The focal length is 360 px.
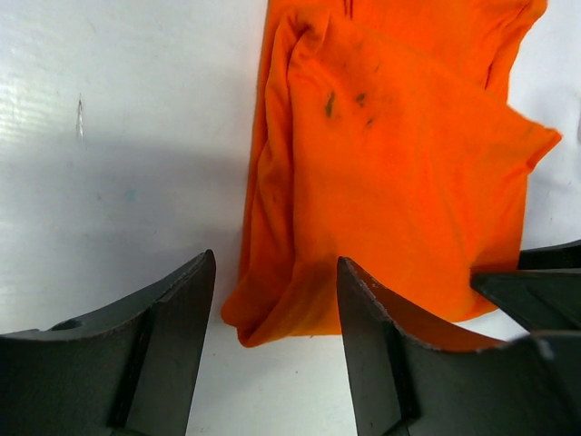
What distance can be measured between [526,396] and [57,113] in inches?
5.97

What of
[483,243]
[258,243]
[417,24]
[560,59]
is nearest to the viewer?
[258,243]

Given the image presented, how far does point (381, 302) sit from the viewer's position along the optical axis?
0.307ft

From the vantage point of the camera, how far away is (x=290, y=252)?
0.549 ft

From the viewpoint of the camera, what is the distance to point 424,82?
201 millimetres

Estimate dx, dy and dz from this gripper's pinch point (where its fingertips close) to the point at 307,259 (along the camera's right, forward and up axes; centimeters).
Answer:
(1.4, 1.5, 0.0)

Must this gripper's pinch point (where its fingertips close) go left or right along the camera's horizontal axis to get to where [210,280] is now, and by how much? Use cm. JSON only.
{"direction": "left", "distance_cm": 2.6}

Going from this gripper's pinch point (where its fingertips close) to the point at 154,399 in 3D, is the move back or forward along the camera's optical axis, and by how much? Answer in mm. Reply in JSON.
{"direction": "back", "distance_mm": 63}

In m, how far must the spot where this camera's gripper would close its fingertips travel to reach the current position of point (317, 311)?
0.040

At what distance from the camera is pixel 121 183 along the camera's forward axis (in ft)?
0.465

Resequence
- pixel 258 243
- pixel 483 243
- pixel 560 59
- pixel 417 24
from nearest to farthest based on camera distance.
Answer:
pixel 258 243
pixel 417 24
pixel 483 243
pixel 560 59

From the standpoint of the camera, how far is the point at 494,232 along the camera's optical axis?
274 mm

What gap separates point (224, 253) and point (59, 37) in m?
0.106

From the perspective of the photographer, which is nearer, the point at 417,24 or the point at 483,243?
the point at 417,24

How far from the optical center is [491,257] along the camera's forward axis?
0.900ft

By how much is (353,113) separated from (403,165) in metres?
0.045

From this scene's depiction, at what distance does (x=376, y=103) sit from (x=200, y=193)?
0.099 metres

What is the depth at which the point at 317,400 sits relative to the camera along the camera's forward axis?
22.3cm

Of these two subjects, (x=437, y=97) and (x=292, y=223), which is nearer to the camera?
(x=292, y=223)

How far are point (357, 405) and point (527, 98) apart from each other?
1.127 feet

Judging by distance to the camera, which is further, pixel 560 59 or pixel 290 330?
pixel 560 59

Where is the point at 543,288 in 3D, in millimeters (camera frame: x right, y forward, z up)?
(171, 236, -46)

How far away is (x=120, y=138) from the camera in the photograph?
139mm

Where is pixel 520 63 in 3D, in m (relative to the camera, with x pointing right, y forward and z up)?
(0.204, 0.309, 0.138)

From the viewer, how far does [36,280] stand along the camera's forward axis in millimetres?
130

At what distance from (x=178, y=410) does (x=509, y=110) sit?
0.272 metres

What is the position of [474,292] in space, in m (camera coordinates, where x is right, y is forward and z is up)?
(0.139, 0.265, -0.055)
